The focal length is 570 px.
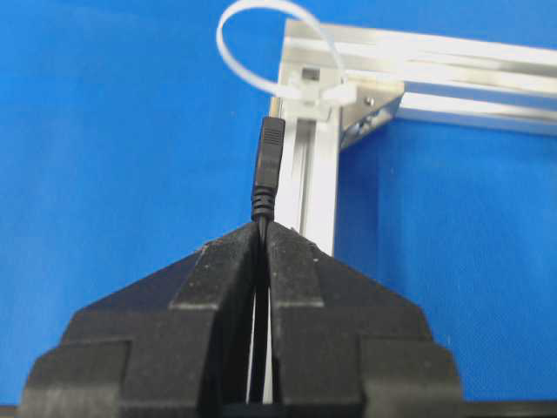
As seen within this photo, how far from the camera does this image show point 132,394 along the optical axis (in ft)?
0.213

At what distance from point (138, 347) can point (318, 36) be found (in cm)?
22.4

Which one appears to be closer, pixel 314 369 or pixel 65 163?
pixel 314 369

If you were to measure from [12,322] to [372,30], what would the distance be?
20.4cm

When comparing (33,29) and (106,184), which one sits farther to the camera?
(33,29)

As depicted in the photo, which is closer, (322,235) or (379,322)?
(379,322)

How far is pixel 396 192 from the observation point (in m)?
0.261

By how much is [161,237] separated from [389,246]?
99 mm

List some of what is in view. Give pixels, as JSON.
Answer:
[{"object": "wire", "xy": [266, 178]}]

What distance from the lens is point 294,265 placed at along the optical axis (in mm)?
109

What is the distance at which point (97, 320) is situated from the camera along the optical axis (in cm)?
7.7

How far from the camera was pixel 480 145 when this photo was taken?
0.911 ft

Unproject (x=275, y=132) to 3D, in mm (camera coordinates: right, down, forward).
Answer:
(0, -25, 170)

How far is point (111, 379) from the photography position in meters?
0.067

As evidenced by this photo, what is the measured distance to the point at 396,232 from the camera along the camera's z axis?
25.1cm

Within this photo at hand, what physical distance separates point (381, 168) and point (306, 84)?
55 mm

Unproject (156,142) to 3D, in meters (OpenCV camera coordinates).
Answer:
(-0.056, -0.035, 0.268)

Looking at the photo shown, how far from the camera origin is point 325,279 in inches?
3.93
